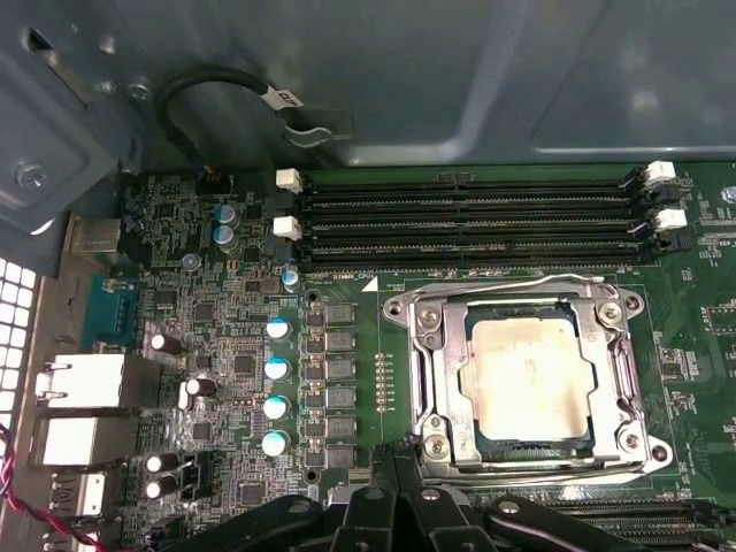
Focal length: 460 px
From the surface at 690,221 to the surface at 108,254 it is 23.1 cm.
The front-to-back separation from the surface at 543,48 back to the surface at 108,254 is 2.5 cm.
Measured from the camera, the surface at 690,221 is 19.0 cm away.
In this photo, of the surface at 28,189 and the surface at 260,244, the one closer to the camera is the surface at 28,189.
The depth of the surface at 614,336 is 17.2 cm.
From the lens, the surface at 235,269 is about 18.4 cm away.
